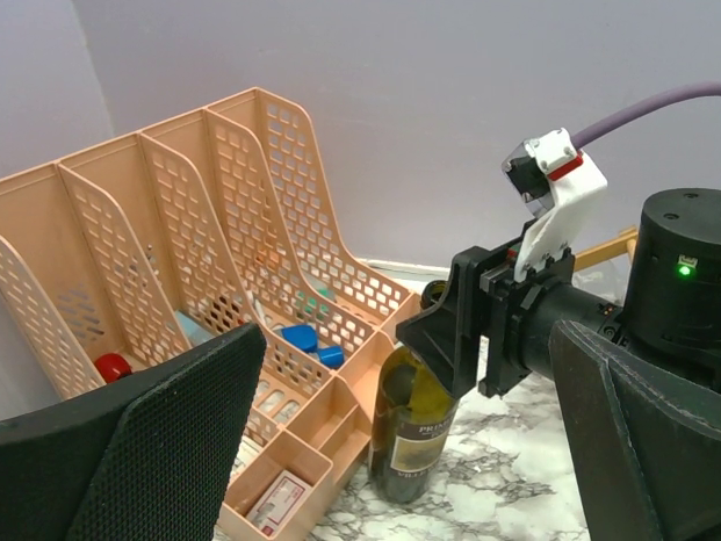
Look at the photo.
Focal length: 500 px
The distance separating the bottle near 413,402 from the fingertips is 28 cm.
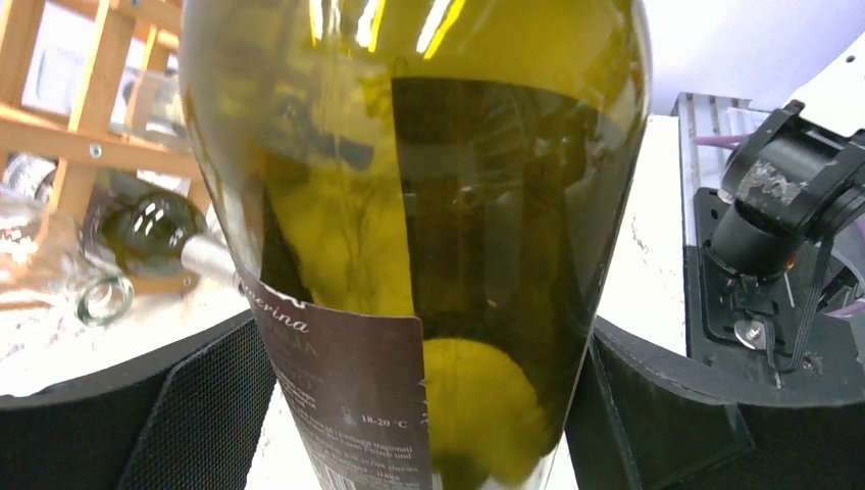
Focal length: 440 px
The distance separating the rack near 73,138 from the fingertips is 28 cm.
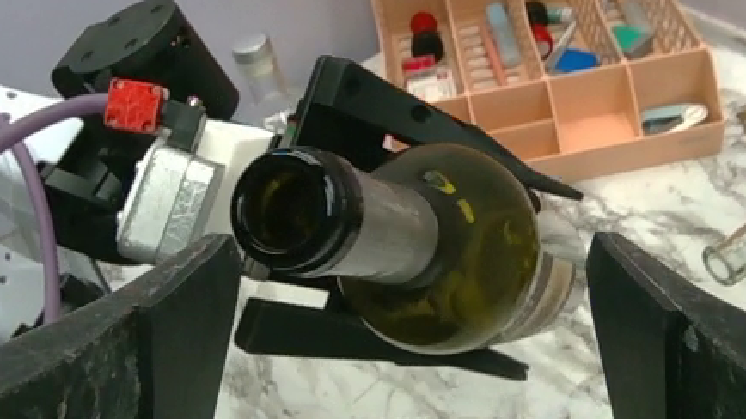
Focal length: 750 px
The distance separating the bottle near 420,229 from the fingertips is 7 cm.
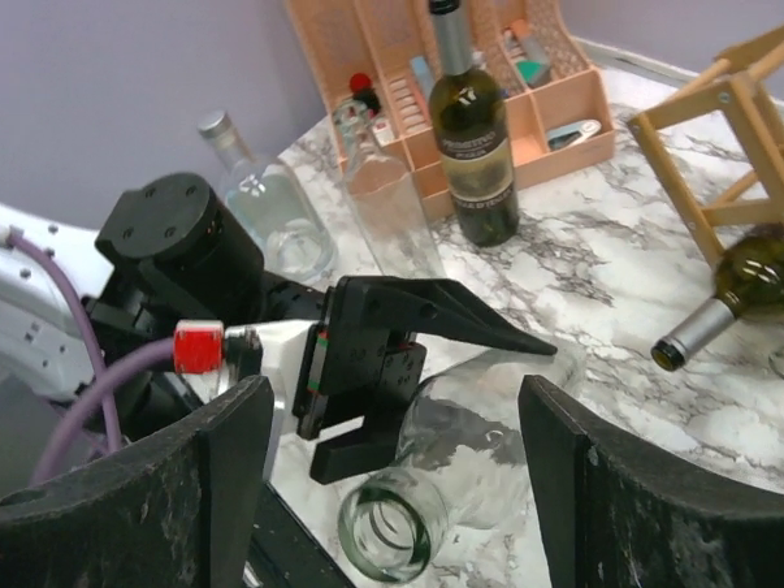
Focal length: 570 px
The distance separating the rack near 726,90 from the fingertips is 38 cm.
